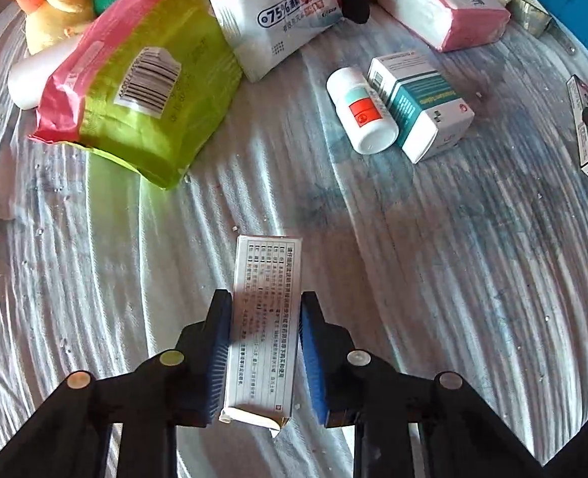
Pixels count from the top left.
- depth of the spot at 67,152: 15.1 cm
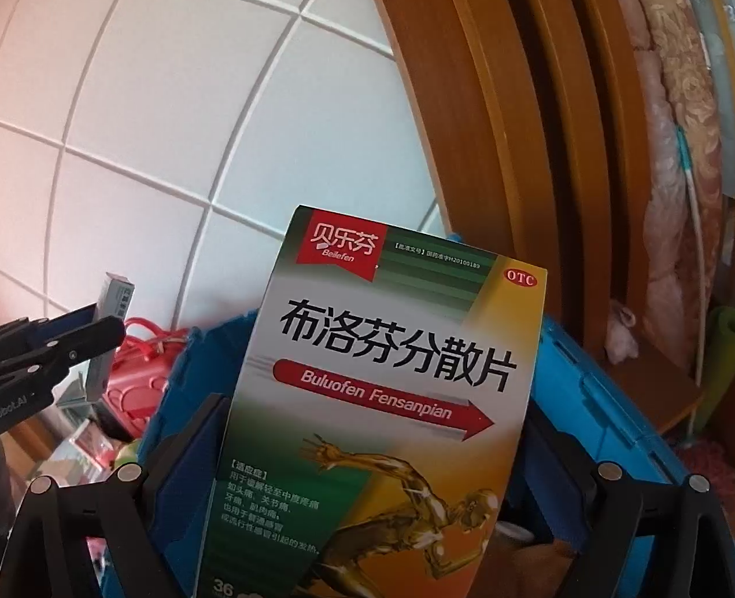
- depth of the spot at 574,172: 53.6 cm
